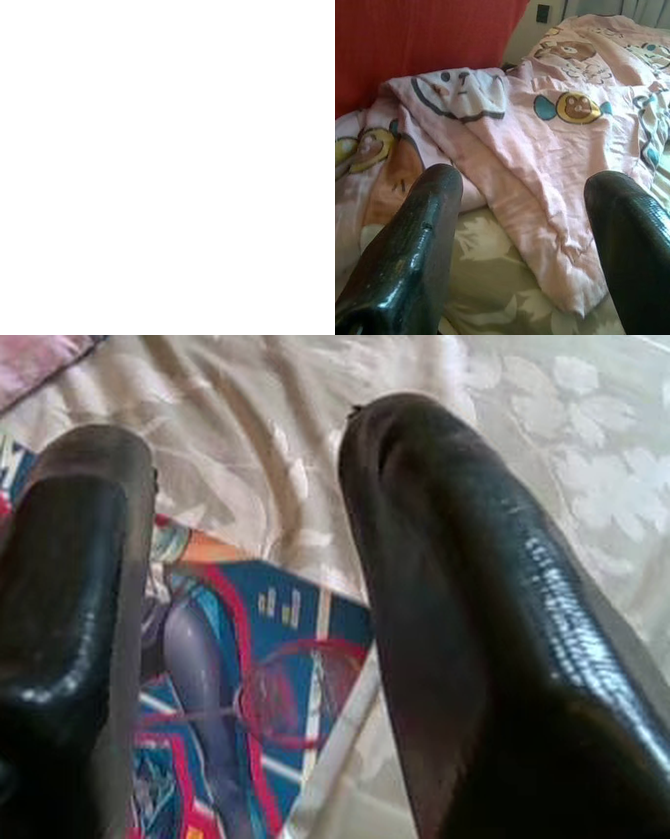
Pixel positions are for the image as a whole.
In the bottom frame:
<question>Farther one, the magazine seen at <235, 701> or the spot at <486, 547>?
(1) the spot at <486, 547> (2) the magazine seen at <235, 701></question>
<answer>2</answer>
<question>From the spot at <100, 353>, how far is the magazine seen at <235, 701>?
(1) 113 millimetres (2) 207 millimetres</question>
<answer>2</answer>
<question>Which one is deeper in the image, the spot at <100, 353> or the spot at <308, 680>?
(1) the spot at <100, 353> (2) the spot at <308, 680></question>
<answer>1</answer>
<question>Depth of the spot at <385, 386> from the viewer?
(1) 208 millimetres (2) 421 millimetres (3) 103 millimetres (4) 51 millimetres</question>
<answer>2</answer>
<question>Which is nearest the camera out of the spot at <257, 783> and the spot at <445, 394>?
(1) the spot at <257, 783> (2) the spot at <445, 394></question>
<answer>1</answer>
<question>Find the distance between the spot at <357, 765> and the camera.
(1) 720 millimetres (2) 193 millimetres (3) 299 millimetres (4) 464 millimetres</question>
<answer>3</answer>
